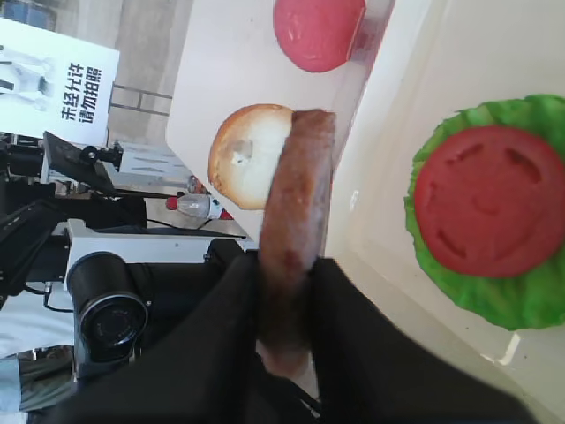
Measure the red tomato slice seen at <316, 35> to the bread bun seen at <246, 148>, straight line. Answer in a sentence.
I get 103 mm.
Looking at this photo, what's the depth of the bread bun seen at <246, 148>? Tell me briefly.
Around 354 mm.
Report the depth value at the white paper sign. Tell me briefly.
Looks like 2762 mm.
